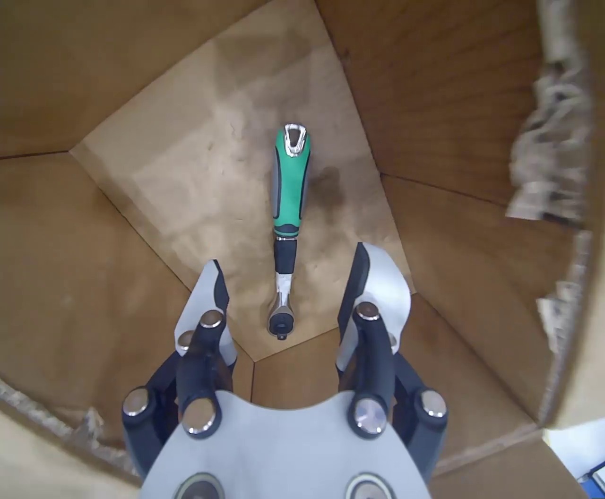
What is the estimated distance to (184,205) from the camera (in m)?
0.20

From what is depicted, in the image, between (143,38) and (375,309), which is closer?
(375,309)

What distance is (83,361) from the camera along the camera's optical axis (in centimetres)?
12.6

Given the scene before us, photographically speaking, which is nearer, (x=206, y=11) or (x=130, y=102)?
(x=206, y=11)

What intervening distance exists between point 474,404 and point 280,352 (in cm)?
19.6

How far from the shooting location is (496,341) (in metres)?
0.14

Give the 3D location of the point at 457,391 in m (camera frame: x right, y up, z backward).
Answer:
(0.114, -0.105, -0.164)

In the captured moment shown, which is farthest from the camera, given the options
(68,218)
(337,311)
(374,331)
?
(337,311)

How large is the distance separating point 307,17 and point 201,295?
0.642 ft

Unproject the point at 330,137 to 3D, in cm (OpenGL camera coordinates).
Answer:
(2.4, 9.1, -18.7)

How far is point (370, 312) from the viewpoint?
0.270ft

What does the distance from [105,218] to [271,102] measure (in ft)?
0.54

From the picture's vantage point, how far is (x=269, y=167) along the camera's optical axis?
194 millimetres

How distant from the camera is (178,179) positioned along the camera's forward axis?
0.19m

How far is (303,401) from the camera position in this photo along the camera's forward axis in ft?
0.73

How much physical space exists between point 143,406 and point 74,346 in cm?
10.2

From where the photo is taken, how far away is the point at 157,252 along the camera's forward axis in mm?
217

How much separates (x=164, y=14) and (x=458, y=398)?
0.30m

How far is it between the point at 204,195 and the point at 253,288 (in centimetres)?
10.6

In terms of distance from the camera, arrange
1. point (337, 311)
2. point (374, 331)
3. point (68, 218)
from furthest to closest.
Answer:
1. point (337, 311)
2. point (68, 218)
3. point (374, 331)

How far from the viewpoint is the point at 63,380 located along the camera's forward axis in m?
0.11

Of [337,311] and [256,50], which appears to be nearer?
[256,50]

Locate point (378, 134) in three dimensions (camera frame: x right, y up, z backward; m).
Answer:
(0.057, 0.083, -0.164)
